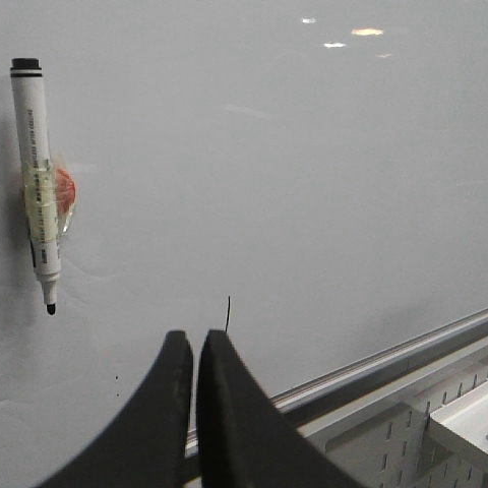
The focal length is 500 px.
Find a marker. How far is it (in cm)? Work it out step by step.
Pixel: (39, 177)
Edges: (25, 58), (54, 313)
Span in pixels = √((54 - 25)² + (313 - 58)²) = 257 px
True span ≈ 13.4 cm
Distance from the camera = focal length × true span / span in pixels = 500 × 13.4 / 257 = 26.1 cm
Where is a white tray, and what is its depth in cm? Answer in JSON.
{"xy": [459, 426], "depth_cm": 64.2}
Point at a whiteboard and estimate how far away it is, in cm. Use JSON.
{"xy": [267, 157], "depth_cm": 37.4}
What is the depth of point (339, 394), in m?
0.494
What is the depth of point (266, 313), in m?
0.406
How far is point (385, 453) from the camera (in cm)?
59.0
